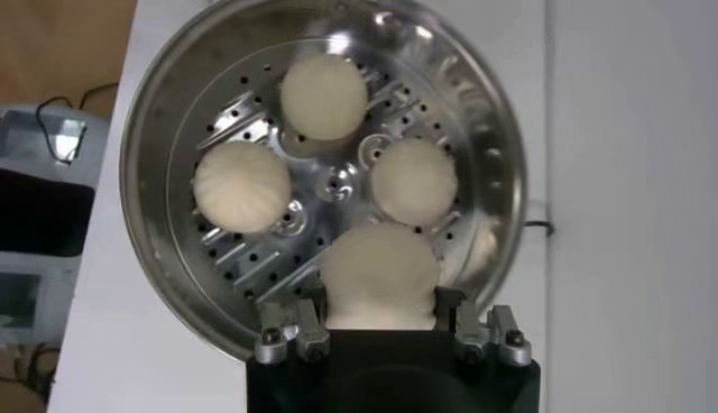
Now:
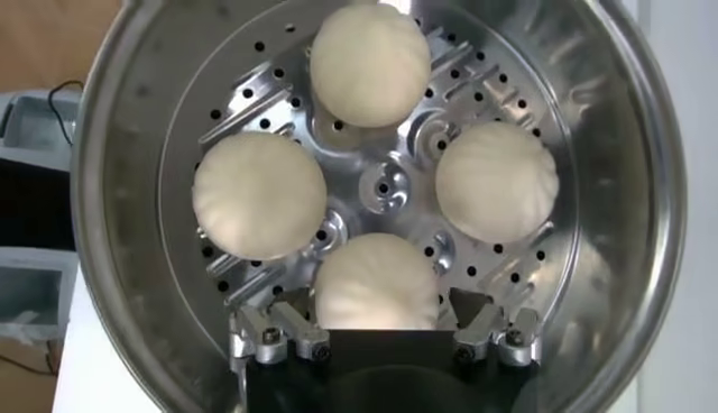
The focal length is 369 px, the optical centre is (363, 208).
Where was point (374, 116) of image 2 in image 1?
[328, 133]
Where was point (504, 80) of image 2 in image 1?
[424, 109]
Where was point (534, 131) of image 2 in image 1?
[446, 146]
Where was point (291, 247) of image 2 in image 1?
[264, 224]
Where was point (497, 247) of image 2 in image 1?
[417, 229]
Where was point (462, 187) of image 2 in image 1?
[388, 183]
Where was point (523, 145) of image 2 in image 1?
[428, 153]
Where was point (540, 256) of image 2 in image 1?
[449, 237]
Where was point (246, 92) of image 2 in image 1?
[233, 113]
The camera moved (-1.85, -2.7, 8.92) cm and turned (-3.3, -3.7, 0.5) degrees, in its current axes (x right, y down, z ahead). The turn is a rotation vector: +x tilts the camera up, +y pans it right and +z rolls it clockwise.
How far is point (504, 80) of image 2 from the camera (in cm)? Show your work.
In image 1: (424, 109)
Lens distortion: small
Corrected for the turn = (424, 109) rotated by (3.3, 3.7, -0.5) degrees = (449, 84)
Disparity in x = 449 - 504 = -55 px
Pixels from centre = 449 - 363 = 86 px
Depth = (focal length * move right - pixels from centre * move ahead) / disparity = (369 * (-1.85) - 86 * 8.92) / (-55) = (-682.65 - 767.12) / (-55) = -1449.77 / (-55) = 26.4 cm
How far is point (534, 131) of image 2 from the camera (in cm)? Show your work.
In image 1: (446, 146)
Lens distortion: small
Corrected for the turn = (446, 146) rotated by (3.3, 3.7, -0.5) degrees = (472, 122)
Disparity in x = 472 - 534 = -62 px
Pixels from centre = 472 - 363 = 109 px
Depth = (focal length * move right - pixels from centre * move ahead) / disparity = (369 * (-1.85) - 109 * 8.92) / (-62) = (-682.65 - 972.28) / (-62) = -1654.93 / (-62) = 26.7 cm
